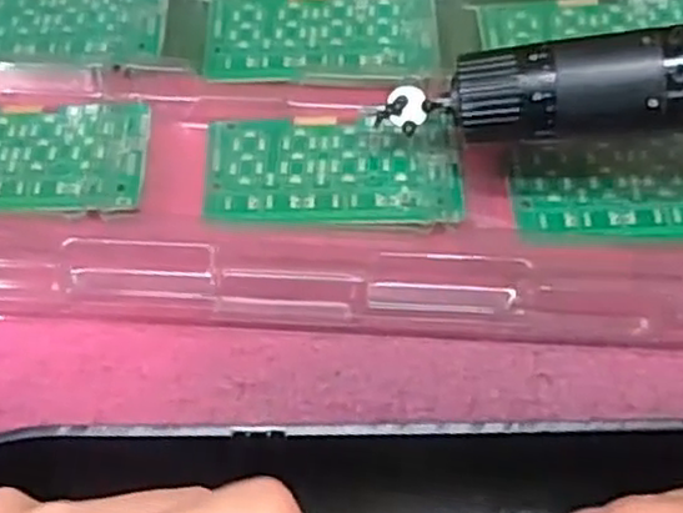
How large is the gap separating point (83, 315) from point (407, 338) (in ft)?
0.37

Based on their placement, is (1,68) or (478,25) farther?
(478,25)

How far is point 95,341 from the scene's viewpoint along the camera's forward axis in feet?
0.92

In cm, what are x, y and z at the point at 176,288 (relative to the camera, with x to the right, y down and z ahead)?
(-5.8, 1.1, 29.2)

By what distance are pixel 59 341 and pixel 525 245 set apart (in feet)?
0.55

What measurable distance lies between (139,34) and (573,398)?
0.21 metres

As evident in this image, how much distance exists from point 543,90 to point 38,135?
0.603ft

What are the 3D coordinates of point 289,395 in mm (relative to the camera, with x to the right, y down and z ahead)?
(-19, 46, 285)

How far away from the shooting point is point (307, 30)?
0.35 meters

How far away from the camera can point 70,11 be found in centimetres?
34.3

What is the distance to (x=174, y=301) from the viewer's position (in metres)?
0.29

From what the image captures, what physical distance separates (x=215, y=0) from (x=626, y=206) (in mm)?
185

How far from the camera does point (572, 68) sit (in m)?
0.28

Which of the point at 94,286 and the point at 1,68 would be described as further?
the point at 1,68

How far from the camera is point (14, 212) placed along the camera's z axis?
0.29 meters

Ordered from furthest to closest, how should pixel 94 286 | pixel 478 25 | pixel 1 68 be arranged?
pixel 478 25 → pixel 1 68 → pixel 94 286

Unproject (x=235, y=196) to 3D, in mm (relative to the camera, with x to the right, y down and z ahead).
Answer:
(-40, -23, 311)

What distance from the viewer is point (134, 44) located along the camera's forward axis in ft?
1.09

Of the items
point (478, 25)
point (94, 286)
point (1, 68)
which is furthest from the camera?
point (478, 25)

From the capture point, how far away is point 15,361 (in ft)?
0.92

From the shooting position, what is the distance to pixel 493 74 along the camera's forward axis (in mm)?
286

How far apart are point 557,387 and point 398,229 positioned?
7.4 centimetres
